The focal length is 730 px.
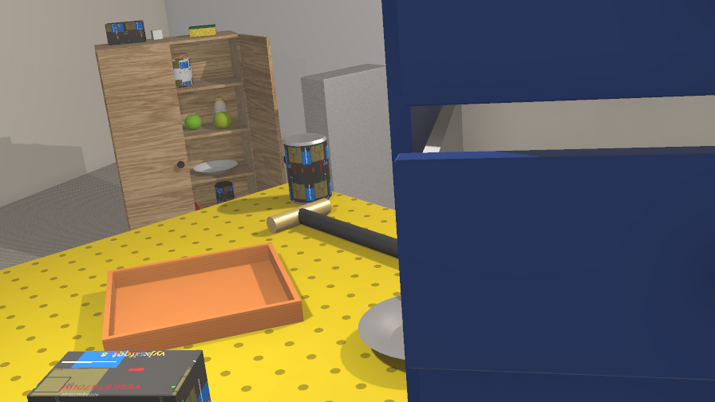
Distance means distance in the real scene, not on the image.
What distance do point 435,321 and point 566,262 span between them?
0.195ft

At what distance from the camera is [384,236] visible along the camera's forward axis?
1020 millimetres

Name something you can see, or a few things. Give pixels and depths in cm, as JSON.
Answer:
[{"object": "tray", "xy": [198, 298], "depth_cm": 92.8}, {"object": "can", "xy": [307, 167], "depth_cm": 123.1}, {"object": "hammer", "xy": [332, 226], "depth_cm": 109.1}]

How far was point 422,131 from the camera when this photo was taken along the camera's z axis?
423 mm

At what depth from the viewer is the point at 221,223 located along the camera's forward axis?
1.199 m

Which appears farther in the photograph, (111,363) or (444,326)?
(111,363)

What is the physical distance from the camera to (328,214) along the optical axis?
3.947 feet

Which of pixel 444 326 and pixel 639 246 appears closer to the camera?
pixel 639 246

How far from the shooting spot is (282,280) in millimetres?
926

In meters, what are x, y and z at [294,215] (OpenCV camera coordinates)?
(-0.099, 0.023, 1.148)

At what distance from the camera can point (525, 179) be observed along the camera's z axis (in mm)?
279

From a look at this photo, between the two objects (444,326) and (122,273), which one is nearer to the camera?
(444,326)

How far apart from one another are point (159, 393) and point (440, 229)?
0.383 meters

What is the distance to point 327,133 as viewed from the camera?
2.371 metres

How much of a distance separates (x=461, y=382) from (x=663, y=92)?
16.1 centimetres

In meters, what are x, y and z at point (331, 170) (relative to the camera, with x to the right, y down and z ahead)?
(-0.085, -0.101, 2.408)

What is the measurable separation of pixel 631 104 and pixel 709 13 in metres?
0.222

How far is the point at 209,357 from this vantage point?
0.792 metres
